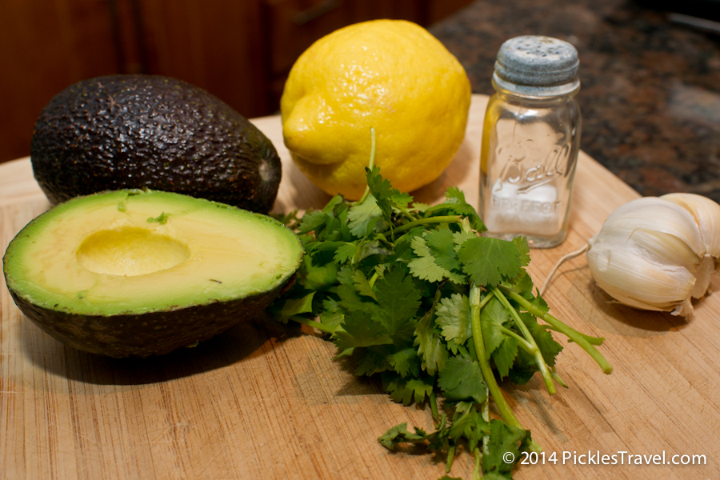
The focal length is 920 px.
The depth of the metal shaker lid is 32.6 cm.
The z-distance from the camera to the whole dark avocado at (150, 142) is 33.2 cm.
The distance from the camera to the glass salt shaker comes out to 35.1 cm.
